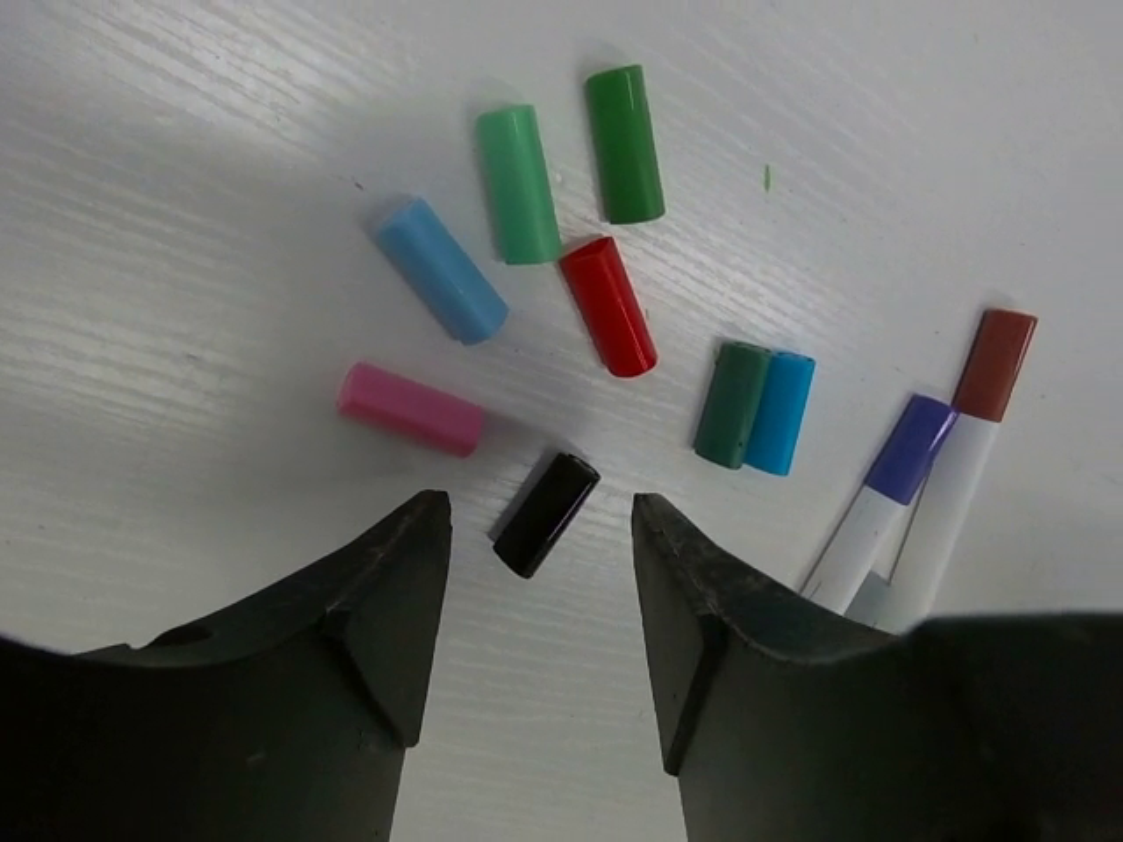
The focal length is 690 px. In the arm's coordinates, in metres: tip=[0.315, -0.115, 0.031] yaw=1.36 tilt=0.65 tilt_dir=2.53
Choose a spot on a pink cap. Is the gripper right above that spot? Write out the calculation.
Pink cap: at (379, 399)
Where the gripper would land: (521, 477)
Gap right in the picture ≈ -0.032 m
Gap up in the picture ≈ 0.024 m
Picture right, in the arm's axes = (cos(yaw), sin(yaw)) = (cos(1.36), sin(1.36)) = (0.209, 0.978)
Picture up, in the arm's axes = (-sin(yaw), cos(yaw)) = (-0.978, 0.209)
Move = gap right * picture right + gap up * picture up = -0.032 * (0.209, 0.978) + 0.024 * (-0.978, 0.209) = (-0.030, -0.026) m
New position = tip + move = (0.315, -0.115) + (-0.030, -0.026) = (0.285, -0.141) m
Distance to move = sqrt((-0.030)^2 + (-0.026)^2) = 0.040 m
Lined up (within 0.02 m)? 0.040 >= 0.02, so no
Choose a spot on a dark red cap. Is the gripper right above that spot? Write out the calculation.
Dark red cap: at (1004, 334)
Where the gripper would land: (521, 477)
Gap right in the picture ≈ 0.134 m
Gap up in the picture ≈ 0.029 m
Picture right, in the arm's axes = (cos(yaw), sin(yaw)) = (cos(1.36), sin(1.36)) = (0.209, 0.978)
Picture up, in the arm's axes = (-sin(yaw), cos(yaw)) = (-0.978, 0.209)
Move = gap right * picture right + gap up * picture up = 0.134 * (0.209, 0.978) + 0.029 * (-0.978, 0.209) = (0.000, 0.137) m
New position = tip + move = (0.315, -0.115) + (0.000, 0.137) = (0.315, 0.022) m
Distance to move = sqrt(0.000^2 + 0.137^2) = 0.137 m
Lined up (within 0.02 m)? 0.137 >= 0.02, so no
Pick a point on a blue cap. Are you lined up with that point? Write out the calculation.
Blue cap: at (411, 237)
Where the gripper would land: (521, 477)
Gap right in the picture ≈ -0.023 m
Gap up in the picture ≈ 0.056 m
Picture right, in the arm's axes = (cos(yaw), sin(yaw)) = (cos(1.36), sin(1.36)) = (0.209, 0.978)
Picture up, in the arm's axes = (-sin(yaw), cos(yaw)) = (-0.978, 0.209)
Move = gap right * picture right + gap up * picture up = -0.023 * (0.209, 0.978) + 0.056 * (-0.978, 0.209) = (-0.060, -0.011) m
New position = tip + move = (0.315, -0.115) + (-0.060, -0.011) = (0.255, -0.126) m
Distance to move = sqrt((-0.060)^2 + (-0.011)^2) = 0.061 m
Lined up (within 0.02 m)? 0.061 >= 0.02, so no
